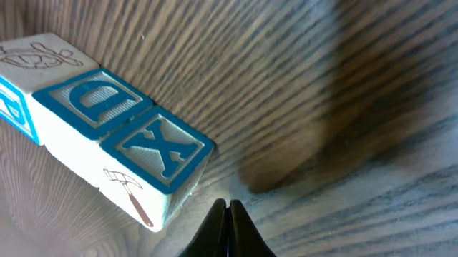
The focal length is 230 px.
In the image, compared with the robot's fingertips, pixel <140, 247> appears lower.
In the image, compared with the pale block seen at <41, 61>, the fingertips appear lower.
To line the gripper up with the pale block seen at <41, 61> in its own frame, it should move 70 mm left and 58 mm up.
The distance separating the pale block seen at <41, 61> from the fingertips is 92 mm.
